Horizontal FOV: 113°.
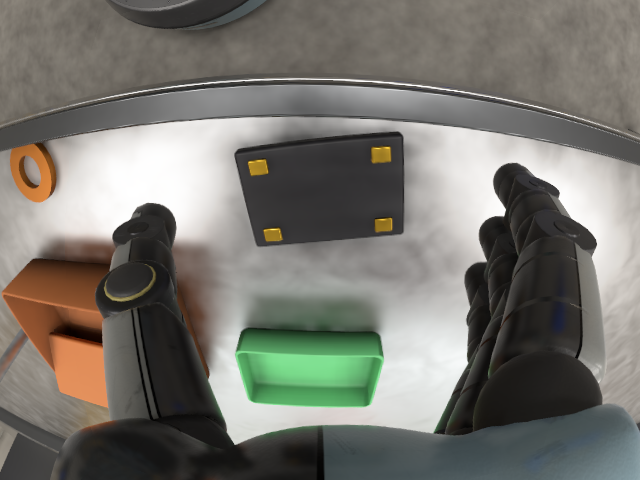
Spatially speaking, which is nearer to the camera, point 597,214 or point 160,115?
point 160,115

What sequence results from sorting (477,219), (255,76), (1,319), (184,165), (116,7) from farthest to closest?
(116,7)
(1,319)
(477,219)
(184,165)
(255,76)

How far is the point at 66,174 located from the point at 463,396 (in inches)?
13.29

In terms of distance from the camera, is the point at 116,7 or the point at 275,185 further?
the point at 116,7

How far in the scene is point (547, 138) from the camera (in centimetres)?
16.8

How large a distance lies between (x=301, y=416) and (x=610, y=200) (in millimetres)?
493

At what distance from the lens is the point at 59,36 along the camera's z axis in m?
0.80

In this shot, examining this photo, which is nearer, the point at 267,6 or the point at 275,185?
the point at 275,185

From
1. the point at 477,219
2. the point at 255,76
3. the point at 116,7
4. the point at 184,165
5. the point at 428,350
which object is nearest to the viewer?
the point at 255,76

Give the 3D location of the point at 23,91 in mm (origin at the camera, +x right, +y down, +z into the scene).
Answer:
(-1304, -653, 893)

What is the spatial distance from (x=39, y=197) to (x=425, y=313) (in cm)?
41.6

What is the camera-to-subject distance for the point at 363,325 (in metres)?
0.33

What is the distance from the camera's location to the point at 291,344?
1.018ft

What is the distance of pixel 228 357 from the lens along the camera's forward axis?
36.4cm

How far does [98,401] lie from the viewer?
0.31 m

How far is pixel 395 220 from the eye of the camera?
24.5cm

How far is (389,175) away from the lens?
0.23m

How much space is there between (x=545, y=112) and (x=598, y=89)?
1.31 metres

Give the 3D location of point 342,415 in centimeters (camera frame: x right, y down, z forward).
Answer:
(3.4, 26.4, 43.9)

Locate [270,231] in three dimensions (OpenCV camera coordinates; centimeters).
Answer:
(-3.8, -0.7, 24.9)

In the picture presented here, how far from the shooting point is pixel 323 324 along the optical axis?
1.068 ft

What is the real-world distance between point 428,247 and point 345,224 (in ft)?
0.27

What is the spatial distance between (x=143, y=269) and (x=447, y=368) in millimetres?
385
